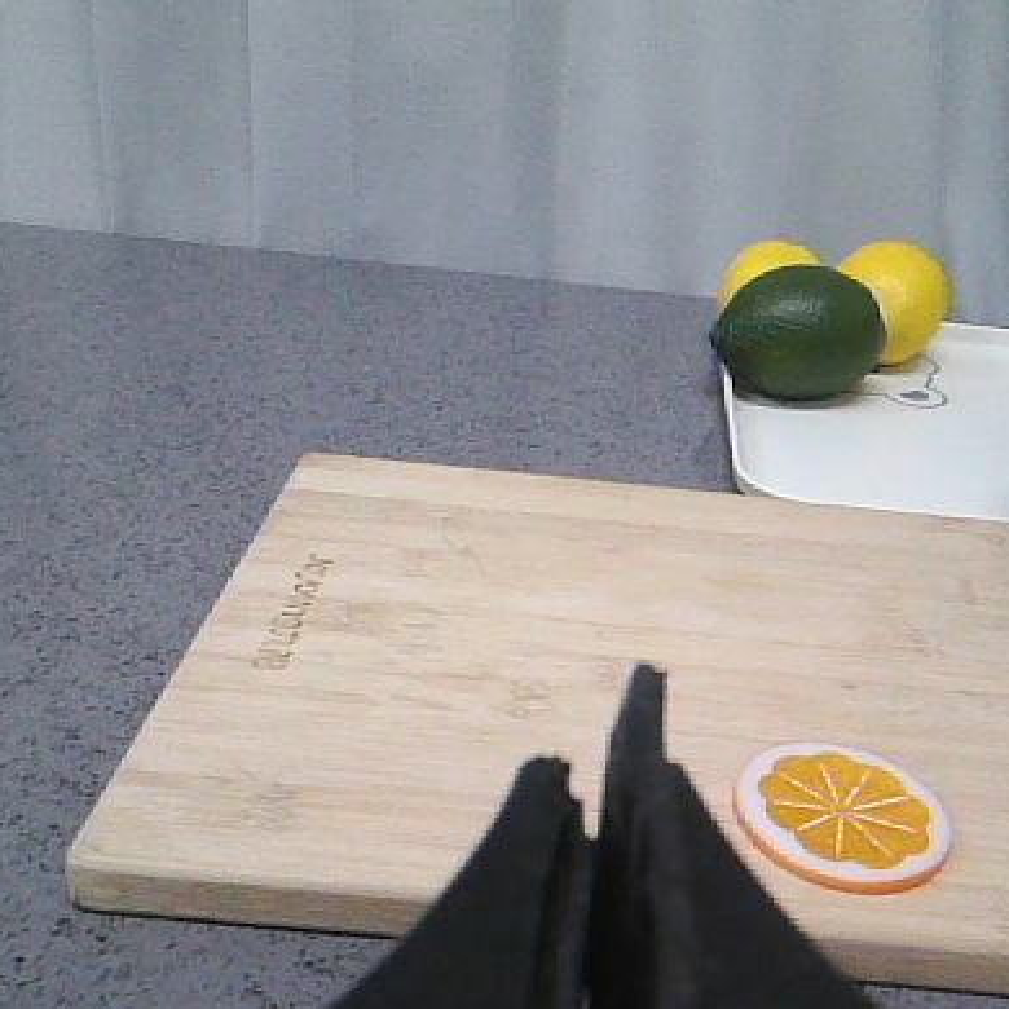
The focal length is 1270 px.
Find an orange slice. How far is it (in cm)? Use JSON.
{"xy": [834, 813], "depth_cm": 34.2}
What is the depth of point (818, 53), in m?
0.740
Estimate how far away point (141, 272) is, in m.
0.746
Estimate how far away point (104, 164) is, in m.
0.781
